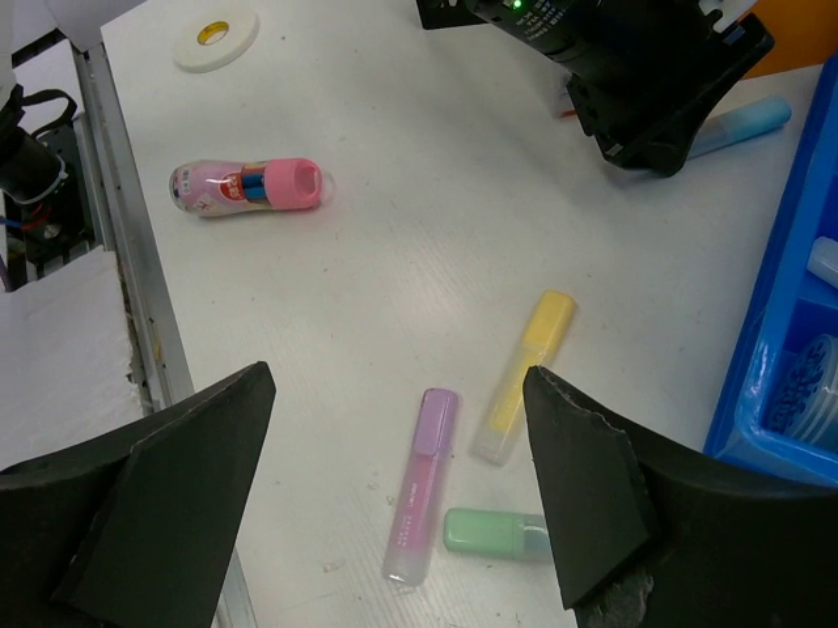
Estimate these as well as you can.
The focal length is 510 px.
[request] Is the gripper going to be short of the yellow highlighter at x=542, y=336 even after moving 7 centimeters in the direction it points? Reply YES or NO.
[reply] YES
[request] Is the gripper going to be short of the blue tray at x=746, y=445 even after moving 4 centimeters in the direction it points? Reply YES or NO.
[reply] NO
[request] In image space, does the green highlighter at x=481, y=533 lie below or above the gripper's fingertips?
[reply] below
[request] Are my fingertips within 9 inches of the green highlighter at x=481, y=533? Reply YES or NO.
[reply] YES
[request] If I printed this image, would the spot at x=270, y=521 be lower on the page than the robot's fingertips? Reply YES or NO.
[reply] YES
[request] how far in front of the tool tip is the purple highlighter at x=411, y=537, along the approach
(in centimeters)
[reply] 0.9
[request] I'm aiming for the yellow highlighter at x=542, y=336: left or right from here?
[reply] right
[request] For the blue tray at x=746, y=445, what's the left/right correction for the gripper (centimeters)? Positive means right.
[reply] +14.7
